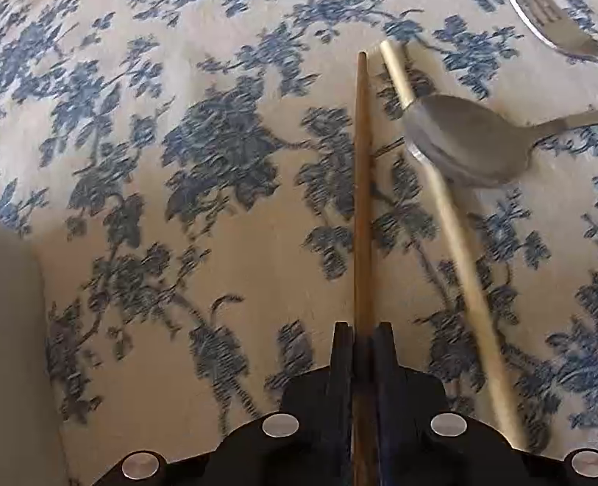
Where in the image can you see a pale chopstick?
(460, 254)

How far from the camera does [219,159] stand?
0.558 ft

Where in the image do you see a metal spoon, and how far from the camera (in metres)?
[471,148], 0.144 metres

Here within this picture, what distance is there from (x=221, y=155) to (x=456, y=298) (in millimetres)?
101

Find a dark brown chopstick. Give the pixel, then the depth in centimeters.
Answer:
(362,195), 15.2 centimeters

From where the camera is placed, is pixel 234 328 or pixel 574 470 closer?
pixel 574 470

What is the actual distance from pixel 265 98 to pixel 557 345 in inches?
5.74

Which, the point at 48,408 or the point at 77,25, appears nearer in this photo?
the point at 48,408

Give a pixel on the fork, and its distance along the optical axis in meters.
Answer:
[549, 19], 0.181 meters

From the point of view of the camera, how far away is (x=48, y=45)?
250mm

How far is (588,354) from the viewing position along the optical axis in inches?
4.49

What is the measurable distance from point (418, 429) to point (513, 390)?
54 millimetres

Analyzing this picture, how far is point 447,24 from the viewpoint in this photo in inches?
7.41

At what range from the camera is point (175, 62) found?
20.6cm

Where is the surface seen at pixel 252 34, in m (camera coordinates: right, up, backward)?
(-0.025, 0.102, -0.207)

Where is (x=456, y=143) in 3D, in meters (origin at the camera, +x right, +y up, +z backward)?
(0.053, 0.033, -0.143)

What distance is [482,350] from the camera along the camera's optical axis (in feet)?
0.40

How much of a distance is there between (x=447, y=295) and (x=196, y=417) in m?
0.09

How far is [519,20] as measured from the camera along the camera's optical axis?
0.18m

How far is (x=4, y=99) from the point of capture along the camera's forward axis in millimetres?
228
